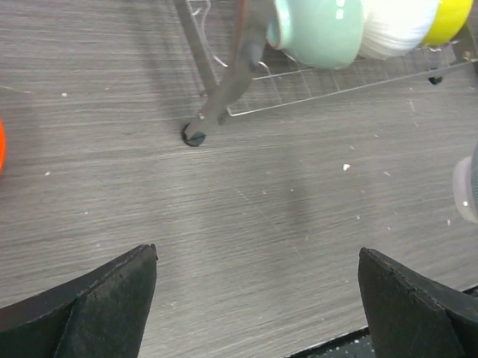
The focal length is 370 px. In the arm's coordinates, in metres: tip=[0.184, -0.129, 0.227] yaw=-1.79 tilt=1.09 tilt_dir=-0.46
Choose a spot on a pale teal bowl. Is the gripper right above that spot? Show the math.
Pale teal bowl: pixel (316, 26)
Where the gripper would land: (159, 260)
Gap right in the image ≈ 0.100 m
Gap up in the image ≈ 0.195 m
Image right, in the arm's axes = (cos(yaw), sin(yaw)) = (cos(-1.79), sin(-1.79)) = (-0.217, -0.976)
Image up, in the arm's axes = (-sin(yaw), cos(yaw)) = (0.976, -0.217)
Move = gap right * image right + gap up * image up = 0.100 * (-0.217, -0.976) + 0.195 * (0.976, -0.217) = (0.169, -0.140) m
New position = tip + move = (0.184, -0.129) + (0.169, -0.140) = (0.353, -0.269) m
Distance to move = sqrt(0.169^2 + (-0.140)^2) = 0.219 m
Lined up (within 0.02 m)? 0.219 >= 0.02, so no
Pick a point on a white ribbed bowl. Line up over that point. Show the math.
White ribbed bowl: pixel (399, 20)
Where the gripper would land: (159, 260)
Gap right in the image ≈ 0.186 m
Gap up in the image ≈ 0.222 m
Image right, in the arm's axes = (cos(yaw), sin(yaw)) = (cos(-1.79), sin(-1.79)) = (-0.217, -0.976)
Image up, in the arm's axes = (-sin(yaw), cos(yaw)) = (0.976, -0.217)
Move = gap right * image right + gap up * image up = 0.186 * (-0.217, -0.976) + 0.222 * (0.976, -0.217) = (0.176, -0.230) m
New position = tip + move = (0.184, -0.129) + (0.176, -0.230) = (0.360, -0.359) m
Distance to move = sqrt(0.176^2 + (-0.230)^2) = 0.290 m
Lined up before moving (within 0.02 m)? 0.290 >= 0.02, so no
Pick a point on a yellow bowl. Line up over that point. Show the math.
Yellow bowl: pixel (442, 36)
Where the gripper would land: (159, 260)
Gap right in the image ≈ 0.265 m
Gap up in the image ≈ 0.238 m
Image right, in the arm's axes = (cos(yaw), sin(yaw)) = (cos(-1.79), sin(-1.79)) = (-0.217, -0.976)
Image up, in the arm's axes = (-sin(yaw), cos(yaw)) = (0.976, -0.217)
Move = gap right * image right + gap up * image up = 0.265 * (-0.217, -0.976) + 0.238 * (0.976, -0.217) = (0.175, -0.310) m
New position = tip + move = (0.184, -0.129) + (0.175, -0.310) = (0.359, -0.439) m
Distance to move = sqrt(0.175^2 + (-0.310)^2) = 0.356 m
Lined up before moving (within 0.02 m)? 0.356 >= 0.02, so no
